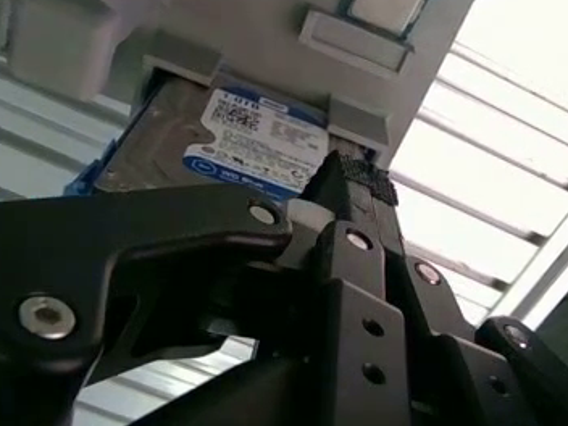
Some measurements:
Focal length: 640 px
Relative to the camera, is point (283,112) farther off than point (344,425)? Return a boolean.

True

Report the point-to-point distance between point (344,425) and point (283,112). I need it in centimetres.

26.2 centimetres.

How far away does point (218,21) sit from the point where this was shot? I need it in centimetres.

33.1 centimetres.

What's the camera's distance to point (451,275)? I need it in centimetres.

40.9 centimetres.

